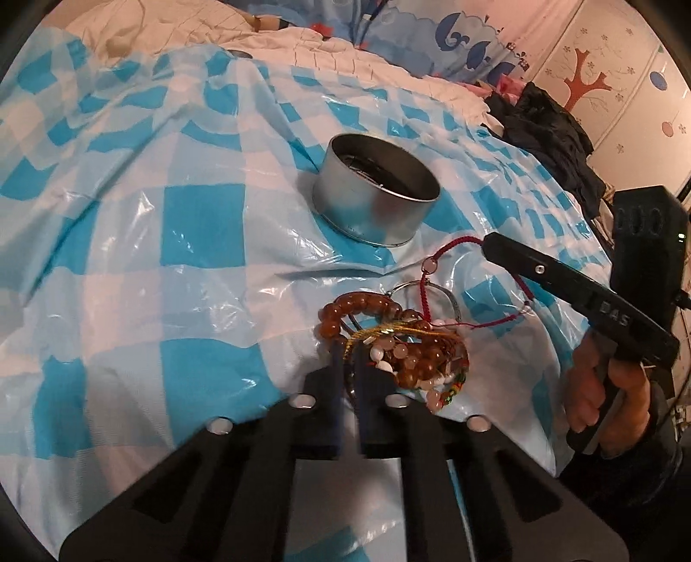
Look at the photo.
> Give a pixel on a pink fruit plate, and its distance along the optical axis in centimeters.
Pink fruit plate not visible.
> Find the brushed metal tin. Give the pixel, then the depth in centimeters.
(376, 190), 16.8 cm
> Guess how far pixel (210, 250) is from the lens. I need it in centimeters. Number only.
14.9
